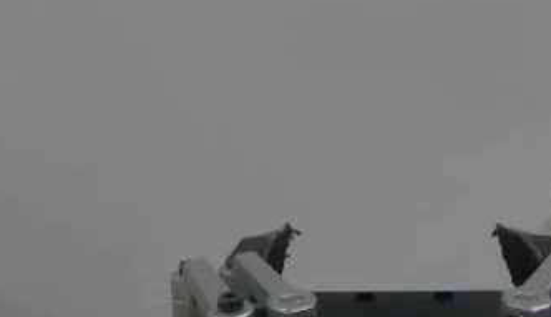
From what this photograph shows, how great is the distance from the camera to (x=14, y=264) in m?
0.717

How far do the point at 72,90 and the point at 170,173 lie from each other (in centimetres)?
14.4

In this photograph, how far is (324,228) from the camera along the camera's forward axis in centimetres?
66.3

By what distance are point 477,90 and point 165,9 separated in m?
0.367

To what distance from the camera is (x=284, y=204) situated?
2.173 ft

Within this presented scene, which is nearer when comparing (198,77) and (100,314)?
(198,77)

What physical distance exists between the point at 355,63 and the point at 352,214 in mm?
179

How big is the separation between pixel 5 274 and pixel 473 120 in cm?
58.6

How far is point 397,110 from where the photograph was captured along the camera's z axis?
2.038 feet

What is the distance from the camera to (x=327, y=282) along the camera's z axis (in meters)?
0.680

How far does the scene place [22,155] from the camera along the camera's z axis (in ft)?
2.251

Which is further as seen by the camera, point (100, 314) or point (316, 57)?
point (100, 314)

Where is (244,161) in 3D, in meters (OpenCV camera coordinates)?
(-0.033, 0.003, 0.656)

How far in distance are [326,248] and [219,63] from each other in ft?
0.822

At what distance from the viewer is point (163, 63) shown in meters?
0.644

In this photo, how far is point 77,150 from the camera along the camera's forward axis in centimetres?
67.7

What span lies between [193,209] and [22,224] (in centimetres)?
20.2

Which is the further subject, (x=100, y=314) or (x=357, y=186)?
(x=100, y=314)

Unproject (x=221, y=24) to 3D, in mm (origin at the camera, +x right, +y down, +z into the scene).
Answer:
(-59, -152, 626)

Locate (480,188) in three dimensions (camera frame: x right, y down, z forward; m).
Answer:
(0.245, 0.036, 0.630)

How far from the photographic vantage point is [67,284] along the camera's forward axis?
715 mm
